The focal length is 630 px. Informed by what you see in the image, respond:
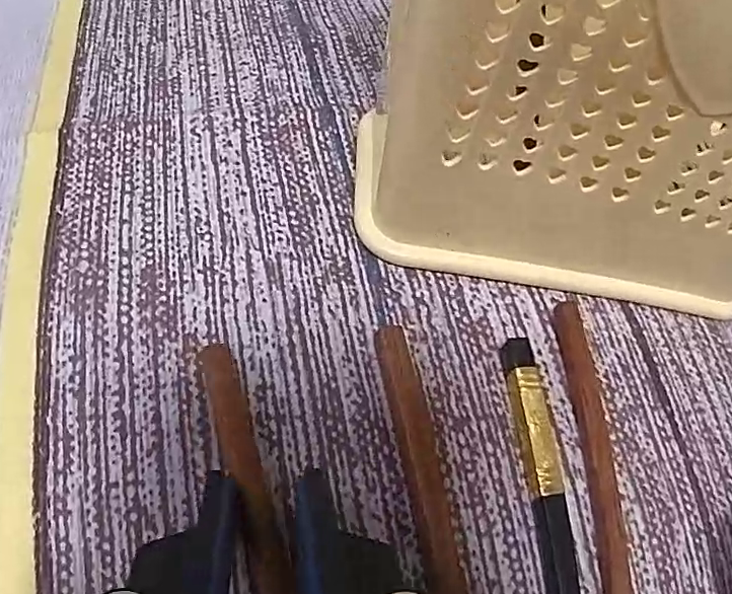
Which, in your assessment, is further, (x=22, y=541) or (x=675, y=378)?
(x=675, y=378)

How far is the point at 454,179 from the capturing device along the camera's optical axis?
142 millimetres

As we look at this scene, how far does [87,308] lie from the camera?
0.461 ft

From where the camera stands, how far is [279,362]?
14.3cm

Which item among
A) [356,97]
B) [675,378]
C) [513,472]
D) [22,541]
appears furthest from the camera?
[356,97]

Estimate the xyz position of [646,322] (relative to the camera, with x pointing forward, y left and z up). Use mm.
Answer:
(171, -84, -7)

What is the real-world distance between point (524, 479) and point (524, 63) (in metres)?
0.091

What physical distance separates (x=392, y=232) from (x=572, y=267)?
0.052 m

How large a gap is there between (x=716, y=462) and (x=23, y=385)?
0.594 ft

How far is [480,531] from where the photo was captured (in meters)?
0.129

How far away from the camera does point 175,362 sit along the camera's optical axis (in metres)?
0.138

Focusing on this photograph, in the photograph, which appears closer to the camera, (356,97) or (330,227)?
(330,227)

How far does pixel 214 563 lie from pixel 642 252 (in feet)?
0.440

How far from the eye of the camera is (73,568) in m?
0.108

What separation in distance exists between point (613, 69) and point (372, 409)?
91mm

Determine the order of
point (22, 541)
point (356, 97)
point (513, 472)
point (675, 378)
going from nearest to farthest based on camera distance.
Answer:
point (22, 541), point (513, 472), point (675, 378), point (356, 97)

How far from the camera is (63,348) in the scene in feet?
0.440

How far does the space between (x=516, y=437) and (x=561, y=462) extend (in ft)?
0.043

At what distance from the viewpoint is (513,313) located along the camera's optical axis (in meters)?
0.164

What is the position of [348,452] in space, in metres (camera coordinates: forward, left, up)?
(0.134, 0.003, -0.034)

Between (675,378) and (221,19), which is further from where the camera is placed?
(221,19)

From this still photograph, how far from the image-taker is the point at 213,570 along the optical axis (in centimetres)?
8.2

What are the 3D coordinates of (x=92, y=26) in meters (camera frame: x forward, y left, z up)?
(0.206, 0.100, 0.106)
